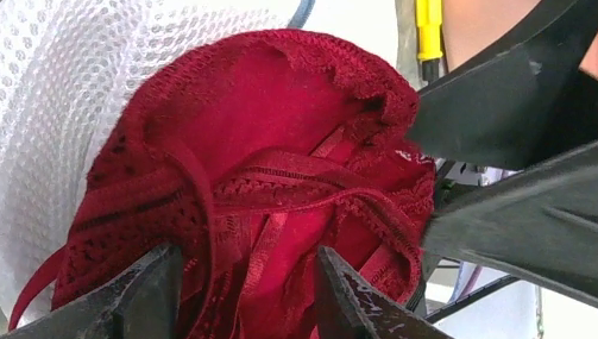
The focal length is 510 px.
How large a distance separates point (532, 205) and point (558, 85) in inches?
3.51

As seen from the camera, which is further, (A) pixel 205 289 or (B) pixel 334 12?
(B) pixel 334 12

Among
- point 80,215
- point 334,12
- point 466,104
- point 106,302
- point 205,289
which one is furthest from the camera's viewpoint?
point 334,12

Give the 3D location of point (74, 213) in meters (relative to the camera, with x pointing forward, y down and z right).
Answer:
(0.154, 0.014, -0.070)

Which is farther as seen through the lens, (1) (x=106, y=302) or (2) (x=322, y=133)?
(2) (x=322, y=133)

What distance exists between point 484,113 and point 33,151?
0.560 feet

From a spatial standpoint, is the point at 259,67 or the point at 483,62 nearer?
the point at 259,67

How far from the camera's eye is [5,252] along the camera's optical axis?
0.14 metres

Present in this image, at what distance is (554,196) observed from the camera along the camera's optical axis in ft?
0.49

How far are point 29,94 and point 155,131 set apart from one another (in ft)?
0.12

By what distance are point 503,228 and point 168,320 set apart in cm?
9.9

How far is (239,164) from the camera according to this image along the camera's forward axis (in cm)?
17.2

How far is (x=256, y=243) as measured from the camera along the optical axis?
0.17m

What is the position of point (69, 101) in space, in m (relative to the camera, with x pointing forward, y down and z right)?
(0.146, -0.020, -0.067)

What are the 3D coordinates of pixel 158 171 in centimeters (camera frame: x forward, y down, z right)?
(13.7, 0.1, -3.8)

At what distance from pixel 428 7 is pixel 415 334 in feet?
1.24

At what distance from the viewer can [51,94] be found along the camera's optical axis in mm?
143

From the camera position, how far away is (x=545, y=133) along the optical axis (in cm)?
22.8

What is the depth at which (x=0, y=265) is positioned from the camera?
142mm

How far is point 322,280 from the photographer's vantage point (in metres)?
0.12

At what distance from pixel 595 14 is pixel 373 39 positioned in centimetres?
15.6

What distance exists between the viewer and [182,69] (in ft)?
0.46

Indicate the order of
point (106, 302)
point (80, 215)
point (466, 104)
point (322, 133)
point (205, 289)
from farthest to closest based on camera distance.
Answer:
1. point (466, 104)
2. point (322, 133)
3. point (205, 289)
4. point (80, 215)
5. point (106, 302)
